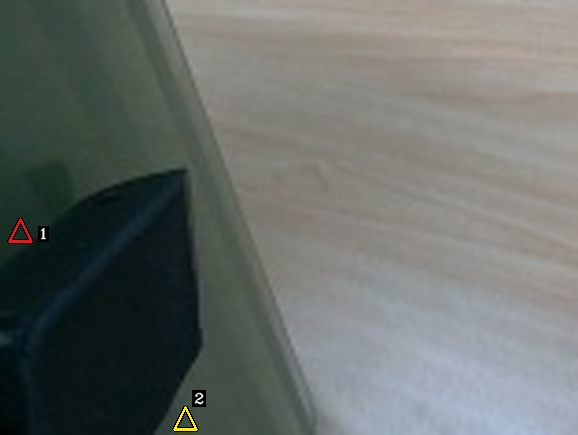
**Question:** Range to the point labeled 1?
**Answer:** Roughly 8.6cm.

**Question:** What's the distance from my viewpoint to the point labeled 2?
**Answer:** Roughly 11.6cm.

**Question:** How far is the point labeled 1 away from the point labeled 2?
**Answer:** Roughly 4.2cm.

